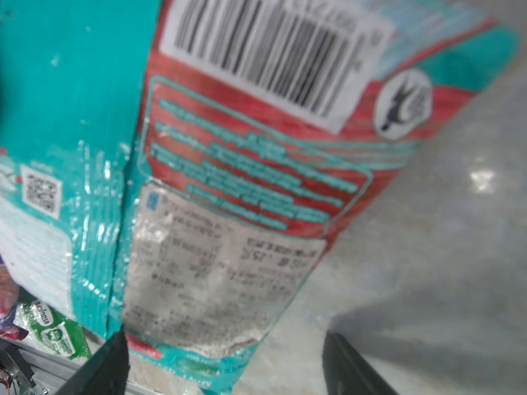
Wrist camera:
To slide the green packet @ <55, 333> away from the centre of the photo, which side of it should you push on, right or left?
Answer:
right
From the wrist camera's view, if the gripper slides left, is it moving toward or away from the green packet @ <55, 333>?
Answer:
toward
